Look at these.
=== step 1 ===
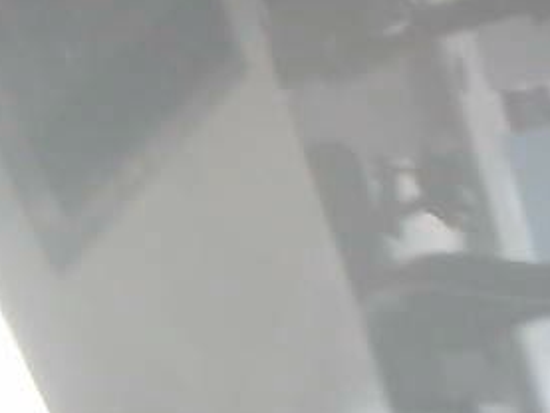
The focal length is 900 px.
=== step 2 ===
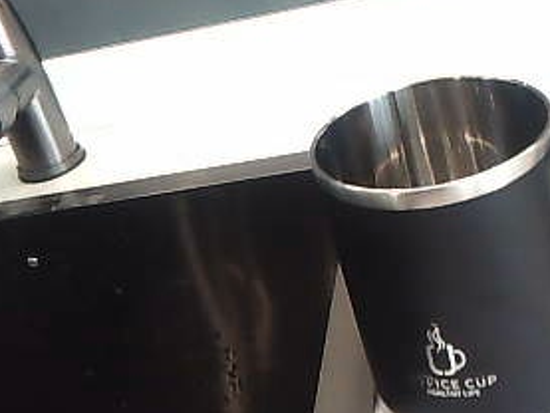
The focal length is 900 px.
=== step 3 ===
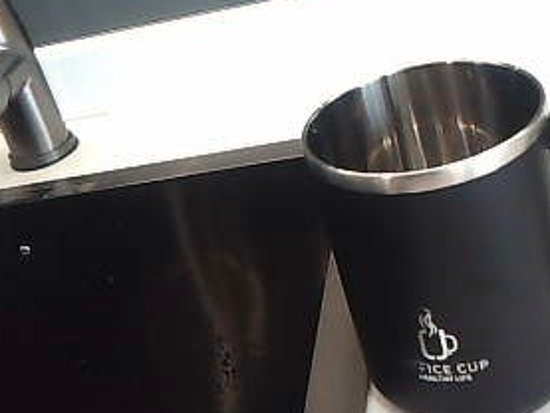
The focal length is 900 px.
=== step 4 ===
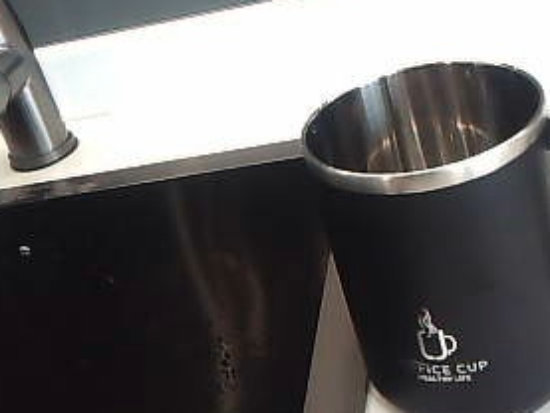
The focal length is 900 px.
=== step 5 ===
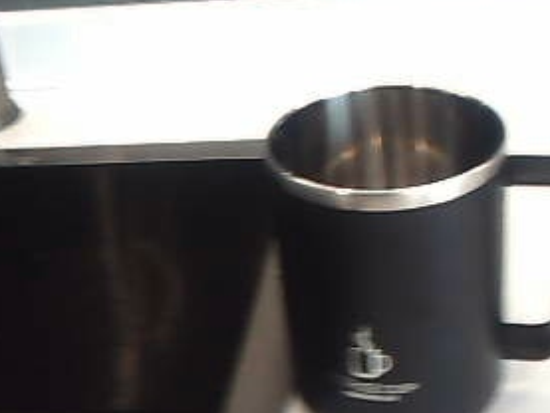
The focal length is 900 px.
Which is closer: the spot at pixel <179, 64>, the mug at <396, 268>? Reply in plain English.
Between the mug at <396, 268> and the spot at pixel <179, 64>, the nearer to the camera turns out to be the mug at <396, 268>.
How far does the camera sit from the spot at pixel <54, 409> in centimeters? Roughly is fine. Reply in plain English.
The image puts the spot at pixel <54, 409> at a depth of 63 centimeters.
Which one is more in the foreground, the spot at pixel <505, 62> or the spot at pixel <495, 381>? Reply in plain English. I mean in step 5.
In the depth comparison of the spot at pixel <505, 62> and the spot at pixel <495, 381>, the closer one is the spot at pixel <495, 381>.
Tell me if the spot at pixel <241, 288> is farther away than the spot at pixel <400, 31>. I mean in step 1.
yes
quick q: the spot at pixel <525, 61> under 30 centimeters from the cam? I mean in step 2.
no
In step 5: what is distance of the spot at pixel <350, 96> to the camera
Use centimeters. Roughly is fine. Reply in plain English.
The spot at pixel <350, 96> has a depth from the camera of 34 centimeters.
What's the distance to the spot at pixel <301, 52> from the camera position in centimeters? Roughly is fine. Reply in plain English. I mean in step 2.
The distance from the camera to the spot at pixel <301, 52> is 63 centimeters.
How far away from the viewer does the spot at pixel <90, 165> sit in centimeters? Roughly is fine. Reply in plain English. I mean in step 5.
In camera coordinates, the spot at pixel <90, 165> has a depth of 54 centimeters.
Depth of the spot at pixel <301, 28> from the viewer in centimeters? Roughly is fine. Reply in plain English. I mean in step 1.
Measured from the camera, the spot at pixel <301, 28> is 32 centimeters away.
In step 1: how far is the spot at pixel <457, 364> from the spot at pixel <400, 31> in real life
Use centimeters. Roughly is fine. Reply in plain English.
In the real scene, the spot at pixel <400, 31> and the spot at pixel <457, 364> are separated by 14 centimeters, point to point.
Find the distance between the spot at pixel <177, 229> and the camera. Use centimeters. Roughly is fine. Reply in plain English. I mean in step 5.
The z-distance from the camera to the spot at pixel <177, 229> is 55 centimeters.
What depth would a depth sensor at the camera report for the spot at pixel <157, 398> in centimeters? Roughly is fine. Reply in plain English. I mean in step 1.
The range from the camera to the spot at pixel <157, 398> is 41 centimeters.
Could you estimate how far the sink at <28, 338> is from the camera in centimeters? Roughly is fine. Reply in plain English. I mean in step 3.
From where the picture was taken, the sink at <28, 338> is about 62 centimeters away.
